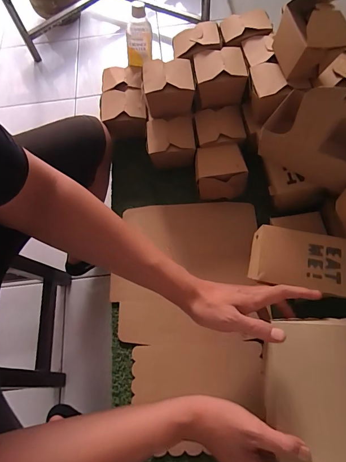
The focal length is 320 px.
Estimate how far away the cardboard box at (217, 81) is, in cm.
65.2
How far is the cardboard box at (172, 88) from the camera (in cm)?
65.5
